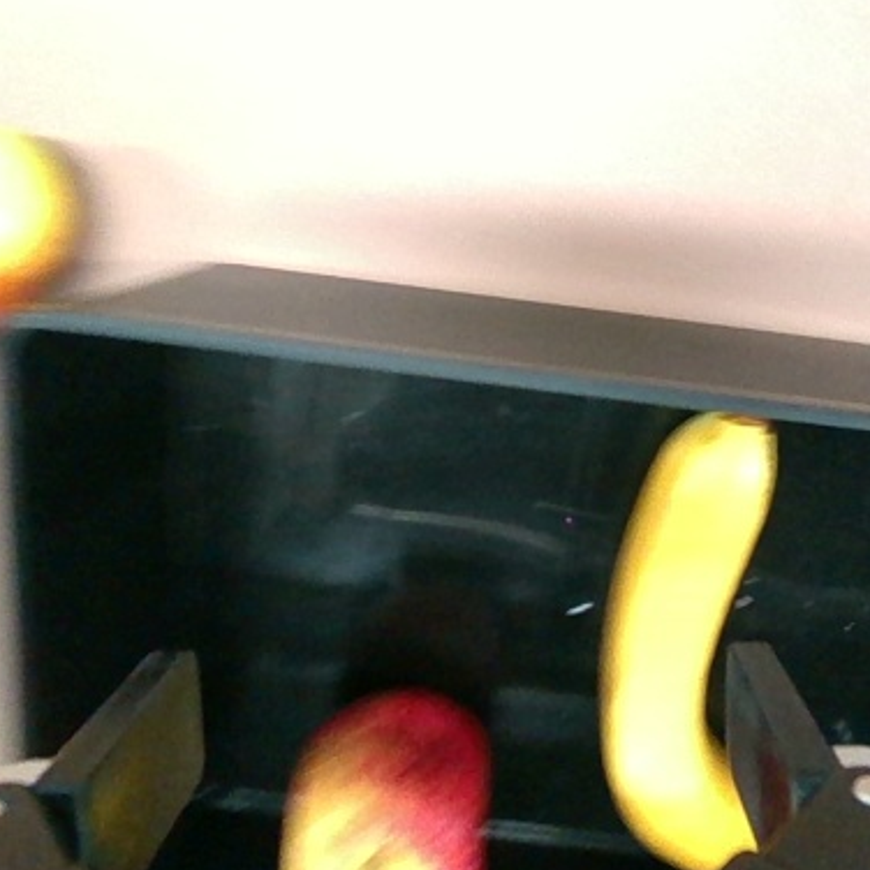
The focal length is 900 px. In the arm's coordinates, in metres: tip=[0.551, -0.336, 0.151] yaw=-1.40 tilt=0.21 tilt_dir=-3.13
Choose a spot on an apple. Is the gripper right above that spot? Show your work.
Apple: pixel (392, 780)
Spot straight below the gripper: (509, 379)
Error right in the picture ≈ -0.039 m
Error up in the picture ≈ -0.120 m
Picture right, in the arm's axes = (cos(yaw), sin(yaw)) = (cos(-1.40), sin(-1.40)) = (0.170, -0.985)
Picture up, in the arm's axes = (-sin(yaw), cos(yaw)) = (0.985, 0.170)
Move = error right × picture right + error up × picture up = -0.039 × (0.170, -0.985) + (-0.120) × (0.985, 0.170) = (-0.125, 0.018) m
Goal = tip + move = (0.551, -0.336) + (-0.125, 0.018) = (0.426, -0.318) m
Distance to move = √((-0.125)² + 0.018²) = 0.126 m
Lined up (within 0.02 m)? 0.126 ≥ 0.02, so no
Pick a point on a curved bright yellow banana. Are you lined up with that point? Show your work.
Curved bright yellow banana: pixel (699, 510)
Spot straight below the gripper: (509, 379)
Error right in the picture ≈ 0.062 m
Error up in the picture ≈ -0.034 m
Picture right, in the arm's axes = (cos(yaw), sin(yaw)) = (cos(-1.40), sin(-1.40)) = (0.170, -0.985)
Picture up, in the arm's axes = (-sin(yaw), cos(yaw)) = (0.985, 0.170)
Move = error right × picture right + error up × picture up = 0.062 × (0.170, -0.985) + (-0.034) × (0.985, 0.170) = (-0.023, -0.067) m
Goal = tip + move = (0.551, -0.336) + (-0.023, -0.067) = (0.528, -0.403) m
Distance to move = √((-0.023)² + (-0.067)²) = 0.071 m
Lined up (within 0.02 m)? 0.071 ≥ 0.02, so no
